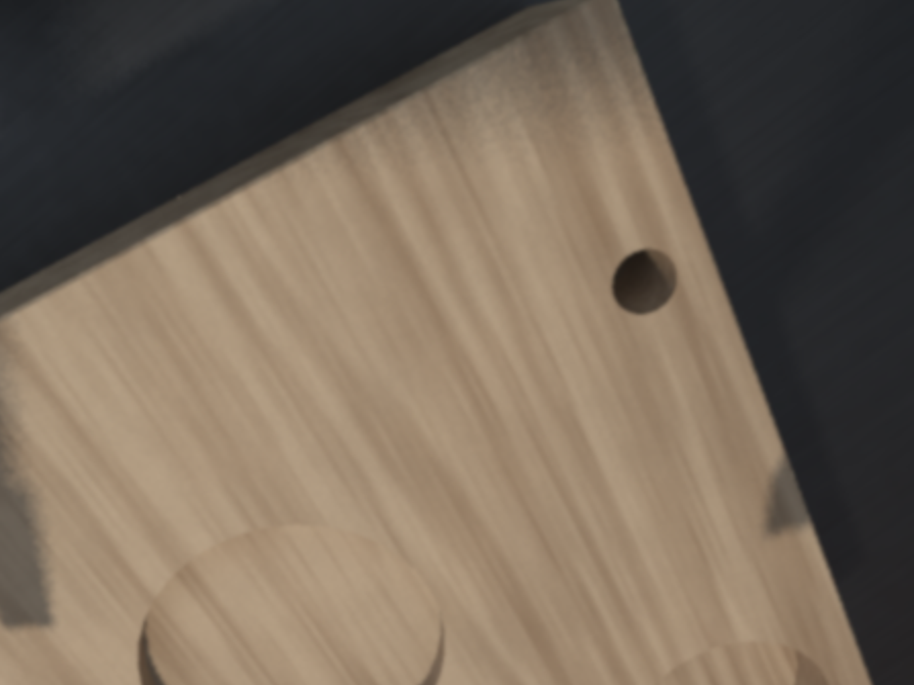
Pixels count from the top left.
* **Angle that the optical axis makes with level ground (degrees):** 69
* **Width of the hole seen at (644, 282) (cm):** 1
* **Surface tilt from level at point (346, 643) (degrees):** 0
